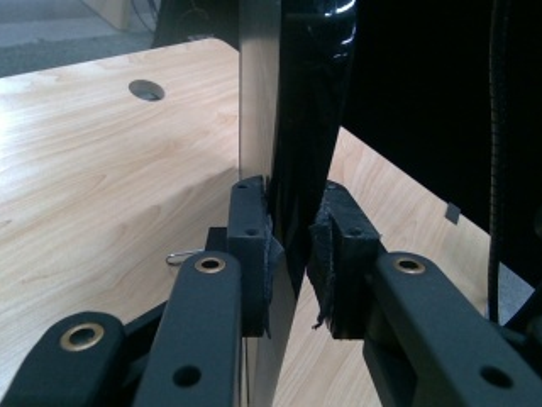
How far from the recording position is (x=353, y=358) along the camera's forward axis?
34.6 cm

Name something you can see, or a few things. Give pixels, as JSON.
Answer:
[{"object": "board", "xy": [259, 128]}]

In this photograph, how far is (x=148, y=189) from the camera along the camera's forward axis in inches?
15.08

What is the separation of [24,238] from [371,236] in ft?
1.032

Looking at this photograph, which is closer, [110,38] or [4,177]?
[4,177]

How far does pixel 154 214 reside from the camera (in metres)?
0.364

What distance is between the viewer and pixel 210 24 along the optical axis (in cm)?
141.5

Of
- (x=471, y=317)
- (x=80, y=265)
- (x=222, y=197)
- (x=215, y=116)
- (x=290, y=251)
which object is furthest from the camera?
(x=215, y=116)

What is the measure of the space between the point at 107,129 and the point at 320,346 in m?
0.330

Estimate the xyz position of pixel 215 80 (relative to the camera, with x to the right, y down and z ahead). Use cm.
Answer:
(-8.8, -19.6, 58.2)

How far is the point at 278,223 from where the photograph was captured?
0.292 ft

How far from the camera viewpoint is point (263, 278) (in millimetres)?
82

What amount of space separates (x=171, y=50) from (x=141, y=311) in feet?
1.501

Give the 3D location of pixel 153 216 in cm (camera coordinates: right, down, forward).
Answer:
(-11.8, 1.3, 36.3)

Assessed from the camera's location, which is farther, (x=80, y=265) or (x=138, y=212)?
(x=138, y=212)

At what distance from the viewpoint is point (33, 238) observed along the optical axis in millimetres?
298

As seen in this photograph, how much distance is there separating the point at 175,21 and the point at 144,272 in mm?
1428

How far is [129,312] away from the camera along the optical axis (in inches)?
11.44
